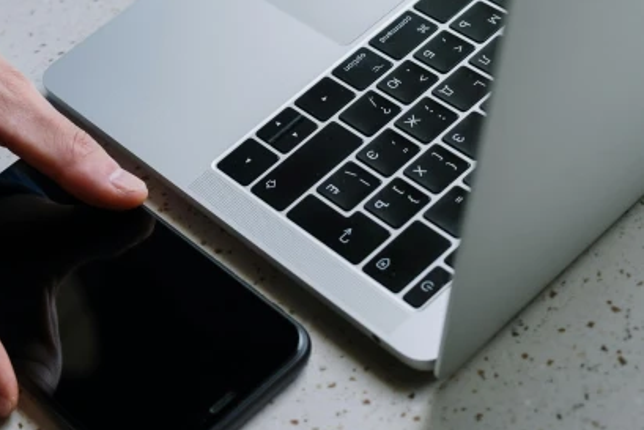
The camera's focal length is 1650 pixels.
How far is the spot at (117, 125) from where the picture was taken?
A: 29 centimetres
B: 7 centimetres
C: 59 centimetres
D: 15 centimetres
C
Is it the case that the spot at (240, 284) is closer to the camera than the spot at (224, 3)?
A: No
B: Yes
B
distance from camera to the laptop key at (306, 166)?
A: 55 centimetres
B: 9 centimetres
C: 17 centimetres
D: 31 centimetres
A
Find the distance between the black smartphone at (126, 325) and the camera.
A: 17 centimetres
B: 53 centimetres
C: 36 centimetres
D: 25 centimetres
B
distance camera the spot at (474, 37)
A: 39 centimetres
B: 58 centimetres
B
